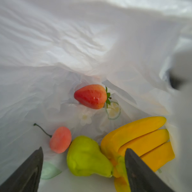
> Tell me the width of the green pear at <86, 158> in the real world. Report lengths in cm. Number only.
7.0
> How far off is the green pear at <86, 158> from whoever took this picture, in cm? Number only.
18.1
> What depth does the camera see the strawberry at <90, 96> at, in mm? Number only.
238
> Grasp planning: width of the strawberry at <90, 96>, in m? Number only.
0.066
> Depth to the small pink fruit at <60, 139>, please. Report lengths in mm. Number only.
199
